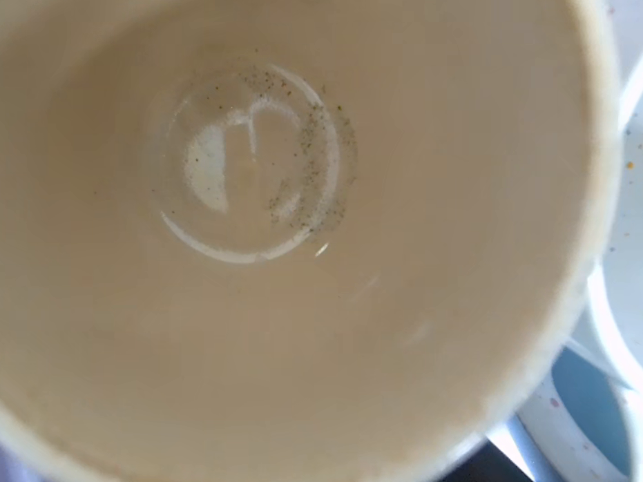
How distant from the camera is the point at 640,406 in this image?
4.80 inches

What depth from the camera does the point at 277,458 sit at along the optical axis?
60 mm

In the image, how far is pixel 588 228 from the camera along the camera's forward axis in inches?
2.26

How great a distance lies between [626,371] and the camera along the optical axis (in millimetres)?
99

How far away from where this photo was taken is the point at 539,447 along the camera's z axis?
150 millimetres

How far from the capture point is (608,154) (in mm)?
57
